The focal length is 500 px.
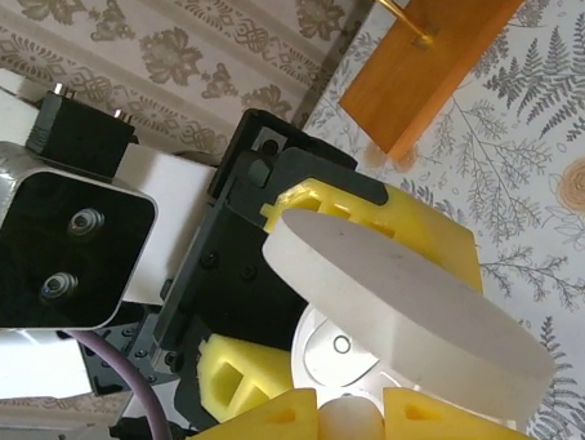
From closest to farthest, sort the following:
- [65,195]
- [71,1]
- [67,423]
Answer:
[65,195], [71,1], [67,423]

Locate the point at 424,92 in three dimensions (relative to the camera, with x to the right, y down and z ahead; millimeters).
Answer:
(120, -116, 446)

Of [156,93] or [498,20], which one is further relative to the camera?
[156,93]

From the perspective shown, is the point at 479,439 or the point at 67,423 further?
the point at 67,423

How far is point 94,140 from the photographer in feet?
0.46

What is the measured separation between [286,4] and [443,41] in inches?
10.08

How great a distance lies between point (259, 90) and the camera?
0.67 m

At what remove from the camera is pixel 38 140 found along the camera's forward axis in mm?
133

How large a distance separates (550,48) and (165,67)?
0.42 meters

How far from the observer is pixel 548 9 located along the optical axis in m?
0.39

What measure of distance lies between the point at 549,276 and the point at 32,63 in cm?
54.0

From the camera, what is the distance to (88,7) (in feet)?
1.81

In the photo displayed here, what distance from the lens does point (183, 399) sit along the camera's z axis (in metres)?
0.15

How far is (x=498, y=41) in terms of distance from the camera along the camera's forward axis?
1.368ft

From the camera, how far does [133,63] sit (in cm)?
59.3

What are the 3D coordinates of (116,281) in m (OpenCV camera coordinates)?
(-0.048, 0.017, 0.145)

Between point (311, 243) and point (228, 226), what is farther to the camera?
point (228, 226)

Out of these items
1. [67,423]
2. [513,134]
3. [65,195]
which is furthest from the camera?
[67,423]

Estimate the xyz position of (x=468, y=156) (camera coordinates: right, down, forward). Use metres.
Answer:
(0.146, -0.052, 0.405)

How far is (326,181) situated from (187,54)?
20.73 inches

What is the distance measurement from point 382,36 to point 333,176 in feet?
1.54

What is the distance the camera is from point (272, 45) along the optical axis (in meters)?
0.65

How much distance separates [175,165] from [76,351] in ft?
0.47
